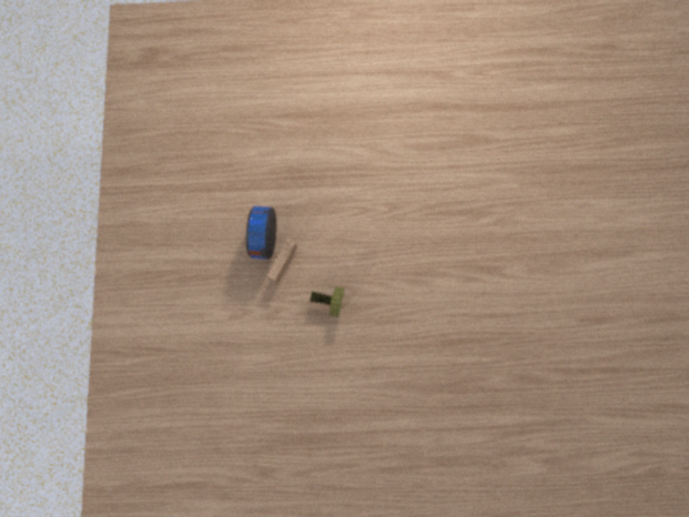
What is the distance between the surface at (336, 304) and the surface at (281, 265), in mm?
Approx. 109mm
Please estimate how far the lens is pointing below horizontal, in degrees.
Approx. 78 degrees
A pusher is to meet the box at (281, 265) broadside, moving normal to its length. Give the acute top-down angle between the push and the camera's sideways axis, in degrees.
Approx. 23 degrees
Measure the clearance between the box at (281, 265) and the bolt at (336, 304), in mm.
Approx. 59mm
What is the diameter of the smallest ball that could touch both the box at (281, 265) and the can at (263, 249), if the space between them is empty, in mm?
Approx. 9mm
